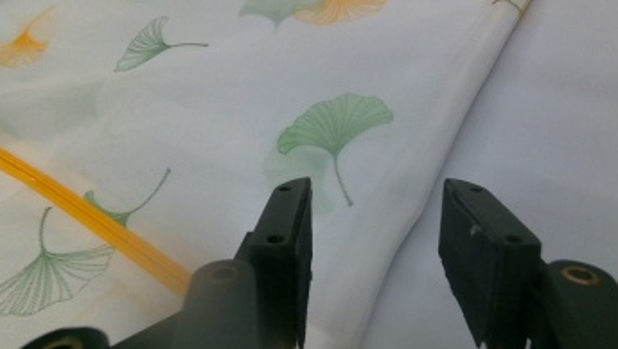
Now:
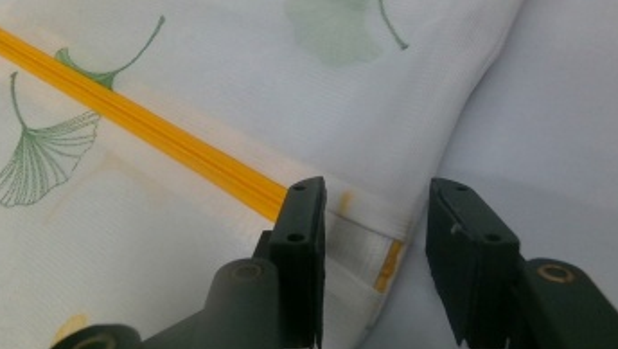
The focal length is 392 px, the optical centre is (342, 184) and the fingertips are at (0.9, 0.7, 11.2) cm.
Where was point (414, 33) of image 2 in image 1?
[358, 193]
